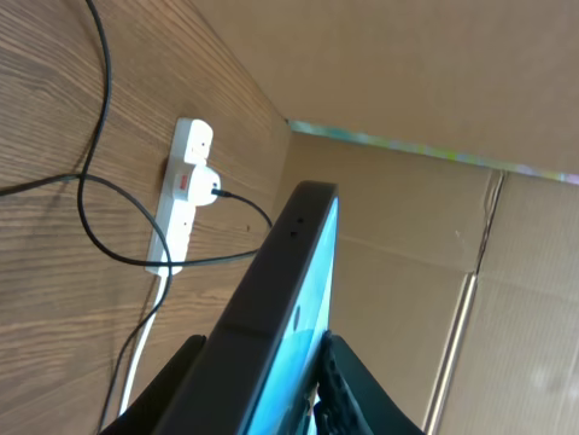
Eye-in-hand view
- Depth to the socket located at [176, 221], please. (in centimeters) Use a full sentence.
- In camera coordinates, the socket located at [176, 221] has a depth of 49.3 centimeters.
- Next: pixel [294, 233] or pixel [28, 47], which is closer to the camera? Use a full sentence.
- Looking at pixel [294, 233] and pixel [28, 47], the camera sits closer to pixel [294, 233].
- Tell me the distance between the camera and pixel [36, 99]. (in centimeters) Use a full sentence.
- The distance from the camera to pixel [36, 99] is 29.7 centimeters.
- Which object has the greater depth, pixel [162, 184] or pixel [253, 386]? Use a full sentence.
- Of pixel [162, 184] and pixel [253, 386], the one sitting further away is pixel [162, 184].
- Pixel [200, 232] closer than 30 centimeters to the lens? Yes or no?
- No
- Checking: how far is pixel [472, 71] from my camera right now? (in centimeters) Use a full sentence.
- The image puts pixel [472, 71] at a depth of 46.7 centimeters.
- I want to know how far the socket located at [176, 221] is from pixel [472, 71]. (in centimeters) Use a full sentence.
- Measured point to point, the socket located at [176, 221] and pixel [472, 71] are 39.3 centimeters apart.
